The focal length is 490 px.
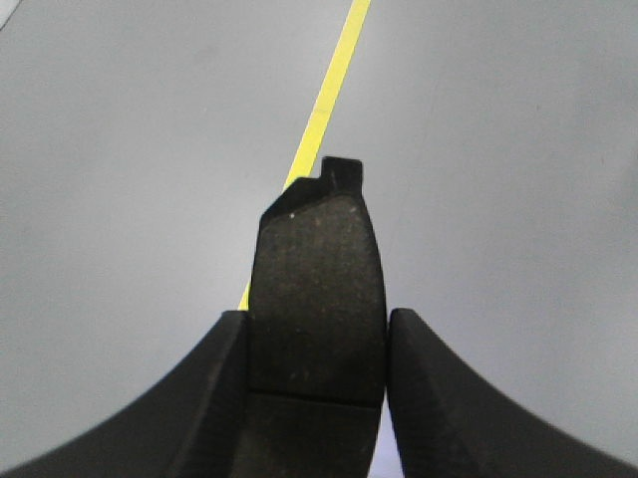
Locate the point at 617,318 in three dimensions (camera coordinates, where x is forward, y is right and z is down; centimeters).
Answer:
(102.5, 61.8, 20.1)

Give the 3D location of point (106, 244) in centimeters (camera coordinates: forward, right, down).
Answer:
(125.4, -53.9, 5.9)

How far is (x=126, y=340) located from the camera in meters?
1.139

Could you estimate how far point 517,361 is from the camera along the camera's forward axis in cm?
101.5

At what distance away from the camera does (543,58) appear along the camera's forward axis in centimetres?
134.1

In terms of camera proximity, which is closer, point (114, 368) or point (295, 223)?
point (295, 223)

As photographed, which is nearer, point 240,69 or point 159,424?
point 159,424

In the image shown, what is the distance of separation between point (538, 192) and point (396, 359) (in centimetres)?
118.2

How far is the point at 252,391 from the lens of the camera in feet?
0.363

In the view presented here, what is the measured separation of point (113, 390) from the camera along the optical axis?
109.3cm

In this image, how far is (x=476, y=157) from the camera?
48.59 inches

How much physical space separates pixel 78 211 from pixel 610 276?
4.241ft

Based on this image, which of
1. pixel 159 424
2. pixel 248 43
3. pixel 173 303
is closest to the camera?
pixel 159 424

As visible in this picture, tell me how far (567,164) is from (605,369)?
0.480m

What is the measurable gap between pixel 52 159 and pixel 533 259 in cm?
128.7

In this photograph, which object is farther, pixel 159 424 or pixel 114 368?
pixel 114 368

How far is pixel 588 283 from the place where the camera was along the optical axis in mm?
1064

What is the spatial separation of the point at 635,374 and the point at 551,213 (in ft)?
1.224

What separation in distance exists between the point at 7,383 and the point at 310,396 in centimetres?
128.3

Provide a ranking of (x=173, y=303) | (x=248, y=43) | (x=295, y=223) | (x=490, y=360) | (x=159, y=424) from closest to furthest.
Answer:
(x=159, y=424)
(x=295, y=223)
(x=490, y=360)
(x=173, y=303)
(x=248, y=43)

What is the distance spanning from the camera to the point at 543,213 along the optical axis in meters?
1.145

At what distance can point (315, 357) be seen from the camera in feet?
0.363

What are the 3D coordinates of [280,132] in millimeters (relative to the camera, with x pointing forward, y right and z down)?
(1337, -104, -241)
